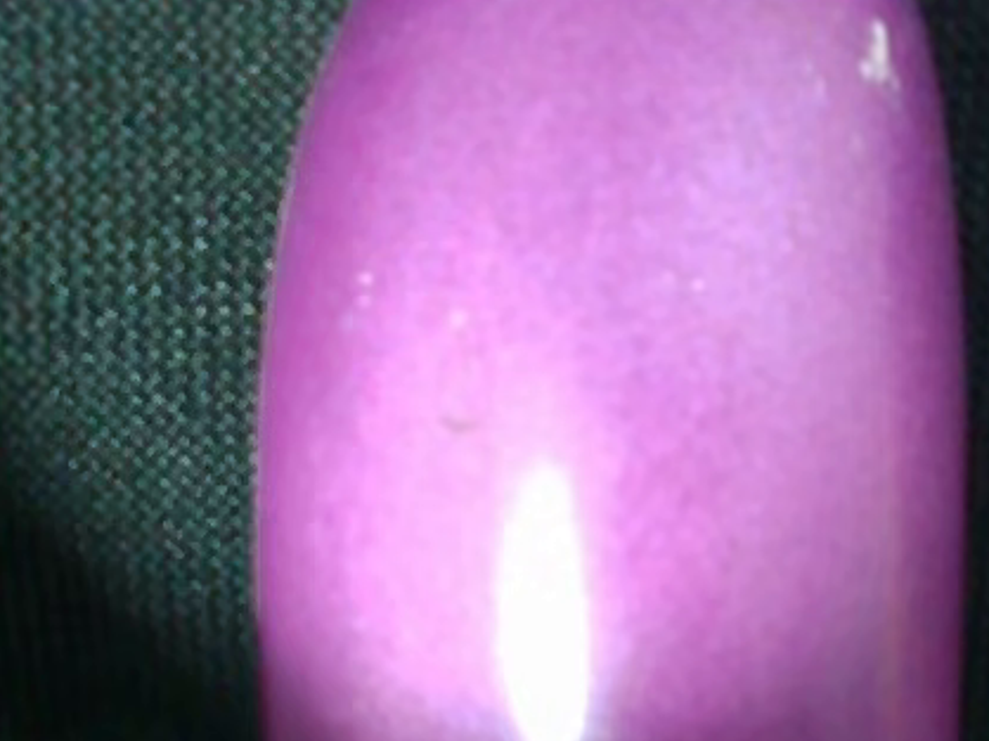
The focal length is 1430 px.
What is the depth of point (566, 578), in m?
0.09
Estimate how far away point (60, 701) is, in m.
0.13
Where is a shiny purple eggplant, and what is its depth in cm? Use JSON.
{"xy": [611, 441], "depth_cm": 8.7}
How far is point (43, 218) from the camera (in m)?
0.12
